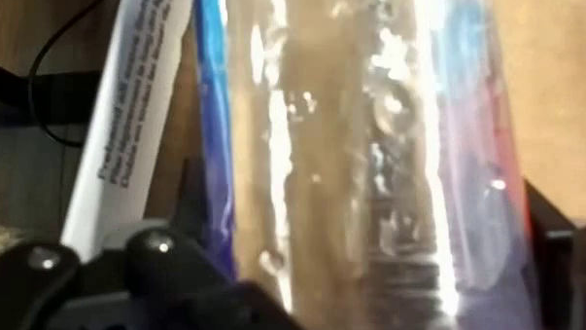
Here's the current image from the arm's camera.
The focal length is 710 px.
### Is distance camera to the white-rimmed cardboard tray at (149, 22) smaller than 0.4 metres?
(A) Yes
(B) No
(A) Yes

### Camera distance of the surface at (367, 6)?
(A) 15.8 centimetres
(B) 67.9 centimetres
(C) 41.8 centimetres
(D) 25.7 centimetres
(A) 15.8 centimetres

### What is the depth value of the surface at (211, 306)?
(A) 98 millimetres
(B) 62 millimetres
(A) 98 millimetres

